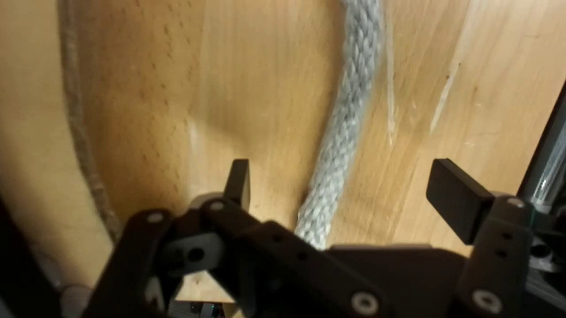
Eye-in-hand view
closer one? the spot at (391, 246) / the streaked wooden tabletop at (265, 110)
A: the spot at (391, 246)
B: the streaked wooden tabletop at (265, 110)
A
I need to know if the spot at (496, 198) is closer than 6cm to the camera.
A: Yes
B: No
B
Estimate depth: the spot at (366, 186).
A: 58.8cm
B: 33.4cm
C: 19.0cm
D: 10.8cm
C
Let me know the depth of the spot at (438, 123).
A: 18.4cm
B: 40.3cm
C: 88.5cm
A
Could you estimate how far the spot at (382, 218) is from the camera?
A: 10.6cm
B: 37.3cm
C: 19.9cm
D: 5.6cm
C
